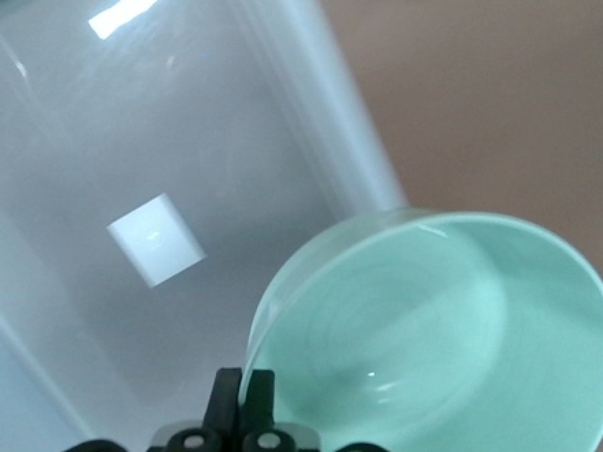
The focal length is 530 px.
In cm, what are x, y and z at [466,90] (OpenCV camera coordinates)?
(9.7, -7.9, 31.0)

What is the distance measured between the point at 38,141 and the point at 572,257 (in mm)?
260

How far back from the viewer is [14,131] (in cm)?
27.7

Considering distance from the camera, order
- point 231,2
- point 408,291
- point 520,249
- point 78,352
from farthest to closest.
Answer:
point 78,352 → point 231,2 → point 408,291 → point 520,249

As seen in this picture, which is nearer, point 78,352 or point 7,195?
point 7,195

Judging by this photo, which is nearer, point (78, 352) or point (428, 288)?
point (428, 288)

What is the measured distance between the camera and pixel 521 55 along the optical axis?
0.308 m

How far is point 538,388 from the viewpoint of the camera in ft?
0.627

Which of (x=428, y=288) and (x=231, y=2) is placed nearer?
(x=428, y=288)

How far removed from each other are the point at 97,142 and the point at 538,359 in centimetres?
23.6

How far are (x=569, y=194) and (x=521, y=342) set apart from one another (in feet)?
0.599

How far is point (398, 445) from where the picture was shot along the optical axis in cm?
21.5

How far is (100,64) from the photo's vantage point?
27.2cm

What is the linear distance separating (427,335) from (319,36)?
170 mm

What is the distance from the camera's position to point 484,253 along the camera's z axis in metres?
0.191

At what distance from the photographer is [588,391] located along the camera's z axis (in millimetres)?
175

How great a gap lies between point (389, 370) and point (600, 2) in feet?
0.824

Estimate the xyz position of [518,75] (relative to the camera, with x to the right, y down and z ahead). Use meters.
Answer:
(0.128, -0.089, 0.312)

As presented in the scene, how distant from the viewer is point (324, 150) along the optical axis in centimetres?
30.5

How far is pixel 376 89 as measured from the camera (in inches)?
11.87

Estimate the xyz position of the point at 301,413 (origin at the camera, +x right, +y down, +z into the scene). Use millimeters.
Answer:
(0, 71, 204)

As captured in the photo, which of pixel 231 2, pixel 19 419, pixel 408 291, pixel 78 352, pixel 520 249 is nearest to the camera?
pixel 520 249

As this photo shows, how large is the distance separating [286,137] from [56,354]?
19.5cm
